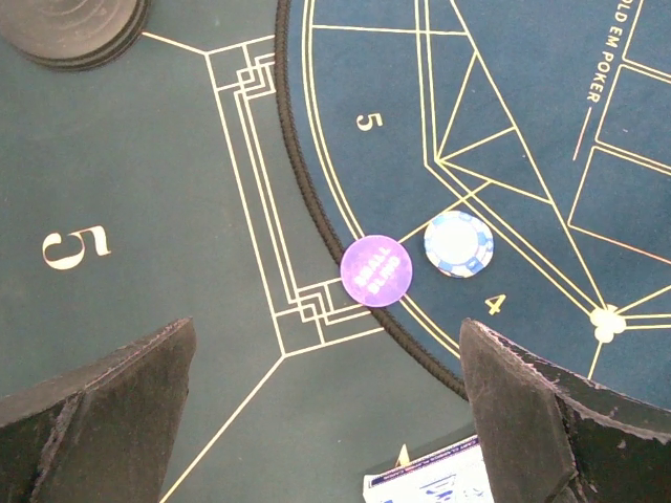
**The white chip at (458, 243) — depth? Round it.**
0.29 meters.

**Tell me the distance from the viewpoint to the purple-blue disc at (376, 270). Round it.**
0.30 meters.

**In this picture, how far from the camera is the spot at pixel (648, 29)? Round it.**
0.31 meters.

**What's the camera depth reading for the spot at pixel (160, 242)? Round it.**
0.31 meters.

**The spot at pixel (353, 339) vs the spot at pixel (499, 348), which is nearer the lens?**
The spot at pixel (499, 348).

